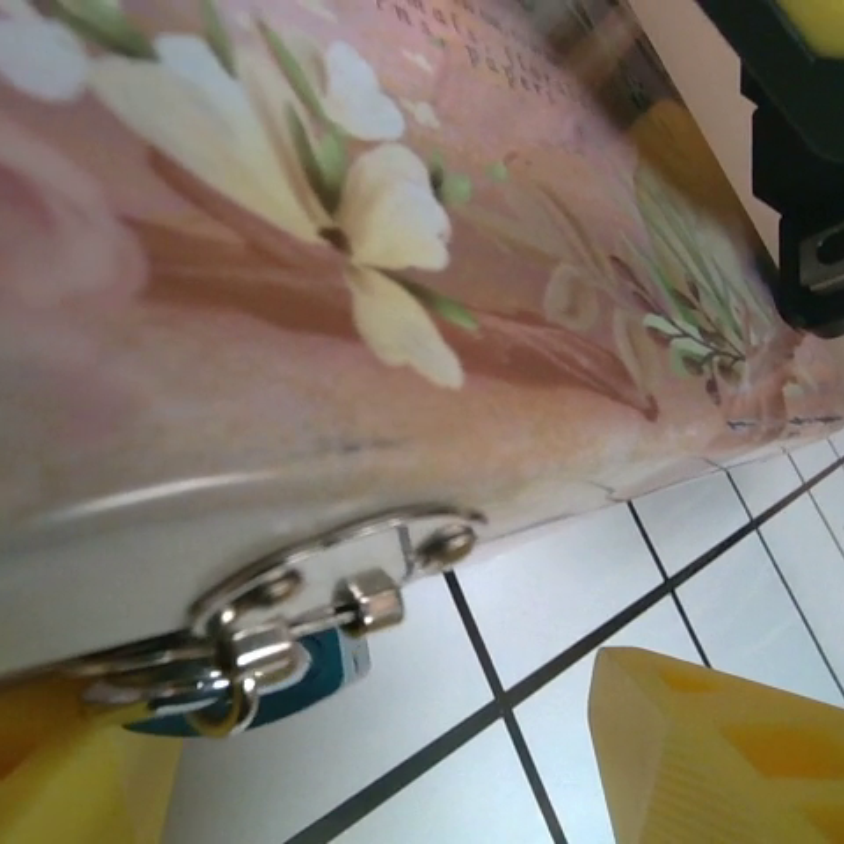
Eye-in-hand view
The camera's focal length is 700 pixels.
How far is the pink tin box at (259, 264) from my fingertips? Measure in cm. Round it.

7 centimetres.

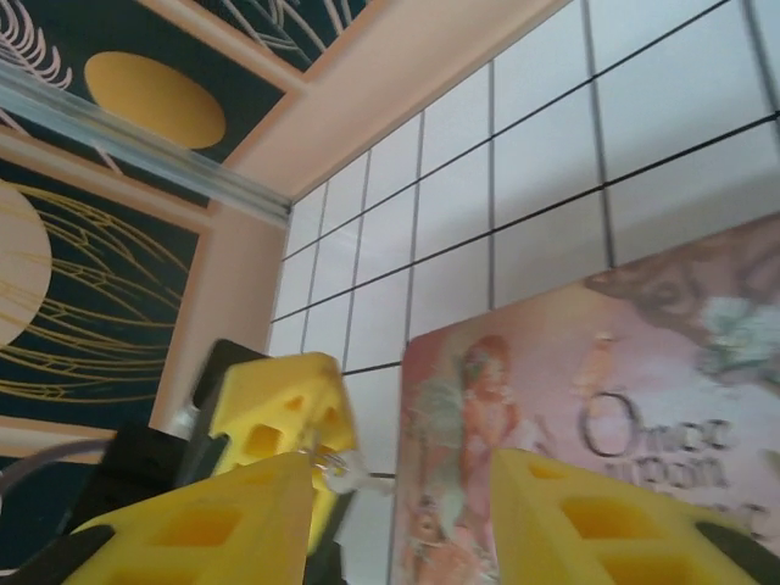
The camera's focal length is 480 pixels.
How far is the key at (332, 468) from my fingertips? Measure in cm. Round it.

6 centimetres.

